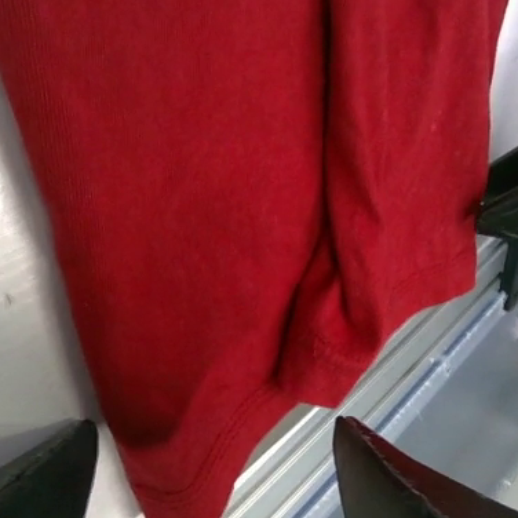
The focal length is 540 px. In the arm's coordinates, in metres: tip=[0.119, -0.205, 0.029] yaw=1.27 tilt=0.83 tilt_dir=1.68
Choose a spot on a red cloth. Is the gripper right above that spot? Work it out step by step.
Red cloth: pixel (259, 168)
Spot straight below the gripper: (175, 394)
Offset right in the picture ≈ 0.039 m
Offset up in the picture ≈ 0.058 m
Picture right, in the arm's axes = (cos(yaw), sin(yaw)) = (cos(1.27), sin(1.27)) = (0.296, 0.955)
Picture up, in the arm's axes = (-sin(yaw), cos(yaw)) = (-0.955, 0.296)
Move = offset right × picture right + offset up × picture up = 0.039 × (0.296, 0.955) + 0.058 × (-0.955, 0.296) = (-0.044, 0.054) m
Target = tip + move = (0.119, -0.205) + (-0.044, 0.054) = (0.075, -0.151) m
Distance to move = √((-0.044)² + 0.054²) = 0.070 m
Lined up (within 0.02 m)? 0.070 ≥ 0.02, so no
